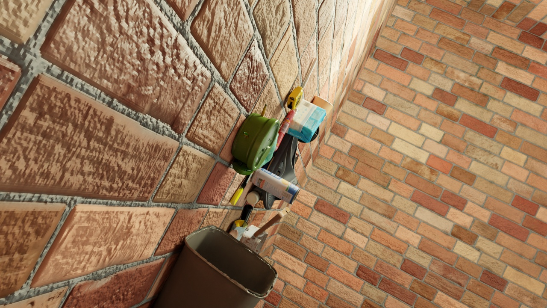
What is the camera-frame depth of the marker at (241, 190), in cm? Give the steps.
Opposite edges: (249, 174), (231, 204)
Physical size parallel to the image plane ≈ 9.1 cm
Size in the image = √((249 − 231)² + (204 − 174)²) = 35 px
Focal length ≈ 390 px
Distance = focal length × physical size / size in the image = 390 × 9.1 / 35 = 101.4 cm
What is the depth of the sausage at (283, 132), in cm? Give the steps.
Opposite edges: (293, 109), (274, 150)
Physical size parallel to the image plane ≈ 13.0 cm
Size in the image = √((293 − 274)² + (150 − 109)²) = 45 px
Distance = focal length × physical size / size in the image = 390 × 13.0 / 45 = 112.7 cm
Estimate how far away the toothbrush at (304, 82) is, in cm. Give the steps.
Opposite edges: (315, 58), (291, 109)
Physical size parallel to the image plane ≈ 16.3 cm
Size in the image = √((315 − 291)² + (109 − 58)²) = 56 px
Distance = focal length × physical size / size in the image = 390 × 16.3 / 56 = 113.5 cm
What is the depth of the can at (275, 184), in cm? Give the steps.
Opposite edges: (253, 173), (296, 196)
Physical size parallel to the image plane ≈ 13.9 cm
Size in the image = √((296 − 253)² + (196 − 173)²) = 49 px
Distance = focal length × physical size / size in the image = 390 × 13.9 / 49 = 110.6 cm
